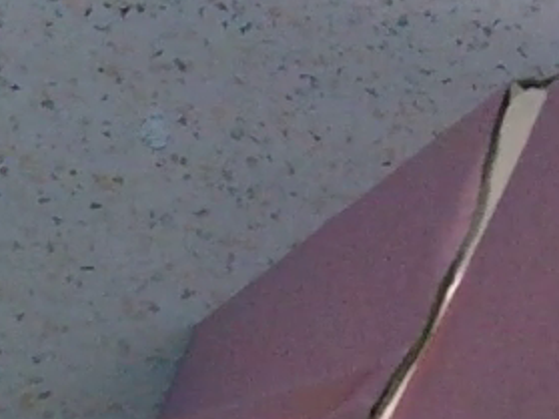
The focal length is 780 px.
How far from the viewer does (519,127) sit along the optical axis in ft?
0.25

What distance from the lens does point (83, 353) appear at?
174mm

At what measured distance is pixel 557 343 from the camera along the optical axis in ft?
0.20

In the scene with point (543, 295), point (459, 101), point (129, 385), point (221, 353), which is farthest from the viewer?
point (459, 101)

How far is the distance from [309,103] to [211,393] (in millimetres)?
101

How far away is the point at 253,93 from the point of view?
0.21 meters

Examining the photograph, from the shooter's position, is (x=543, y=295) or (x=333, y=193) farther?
(x=333, y=193)

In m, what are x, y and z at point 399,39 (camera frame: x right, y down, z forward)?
(0.034, -0.048, 0.230)

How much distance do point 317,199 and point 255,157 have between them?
1.9 cm

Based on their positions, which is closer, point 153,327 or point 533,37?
point 153,327

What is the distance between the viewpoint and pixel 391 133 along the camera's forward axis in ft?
0.72

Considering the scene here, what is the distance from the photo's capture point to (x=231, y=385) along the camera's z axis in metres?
0.13

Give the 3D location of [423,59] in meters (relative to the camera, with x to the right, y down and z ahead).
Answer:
(0.041, -0.042, 0.232)

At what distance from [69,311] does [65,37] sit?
0.07 m

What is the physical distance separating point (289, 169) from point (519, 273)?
0.14m

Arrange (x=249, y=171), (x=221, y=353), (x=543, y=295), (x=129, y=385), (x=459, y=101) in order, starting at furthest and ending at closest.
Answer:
1. (x=459, y=101)
2. (x=249, y=171)
3. (x=129, y=385)
4. (x=221, y=353)
5. (x=543, y=295)

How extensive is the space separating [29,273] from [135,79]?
5.6cm

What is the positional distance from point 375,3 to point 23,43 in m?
0.10

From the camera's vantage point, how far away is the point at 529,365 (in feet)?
0.21

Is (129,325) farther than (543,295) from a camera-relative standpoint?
Yes

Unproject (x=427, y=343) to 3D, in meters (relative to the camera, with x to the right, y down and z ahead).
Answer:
(0.014, 0.013, 0.075)

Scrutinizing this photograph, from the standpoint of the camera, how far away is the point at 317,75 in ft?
0.71

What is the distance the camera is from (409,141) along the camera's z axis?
0.728 ft
